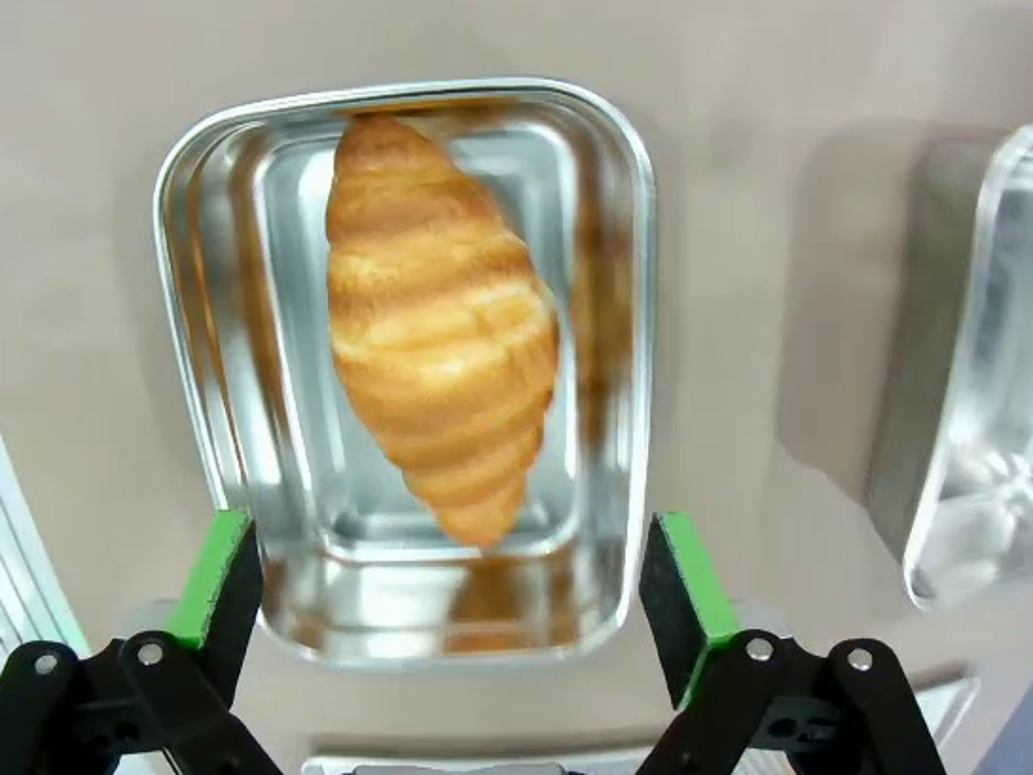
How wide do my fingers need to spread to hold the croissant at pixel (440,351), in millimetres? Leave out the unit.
65

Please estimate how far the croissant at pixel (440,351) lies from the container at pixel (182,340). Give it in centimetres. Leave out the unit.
7.1

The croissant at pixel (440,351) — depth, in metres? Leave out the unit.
0.186

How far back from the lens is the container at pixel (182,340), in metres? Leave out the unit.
0.177

